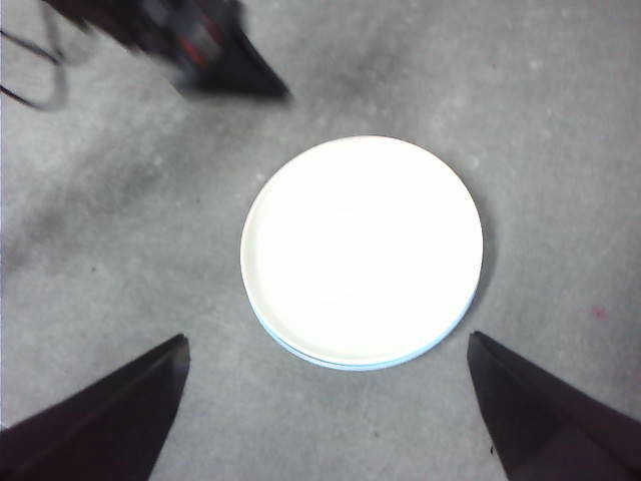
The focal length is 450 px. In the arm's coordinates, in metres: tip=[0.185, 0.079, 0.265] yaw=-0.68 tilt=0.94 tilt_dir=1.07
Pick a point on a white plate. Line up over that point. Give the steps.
White plate: pixel (361, 250)
Going straight down, the gripper lands at: (405, 453)
Offset right in the picture: about -0.025 m
Offset up in the picture: about 0.165 m
Picture right, in the arm's axes = (cos(yaw), sin(yaw)) = (cos(-0.68), sin(-0.68)) = (0.778, -0.629)
Picture up, in the arm's axes = (-sin(yaw), cos(yaw)) = (0.629, 0.778)
Move = offset right * picture right + offset up * picture up = -0.025 * (0.778, -0.629) + 0.165 * (0.629, 0.778) = (0.084, 0.144) m
New position = tip + move = (0.185, 0.079) + (0.084, 0.144) = (0.269, 0.223) m
Length of the move = sqrt(0.084^2 + 0.144^2) = 0.167 m
Lined up before moving (within 0.02 m)? 0.167 >= 0.02, so no
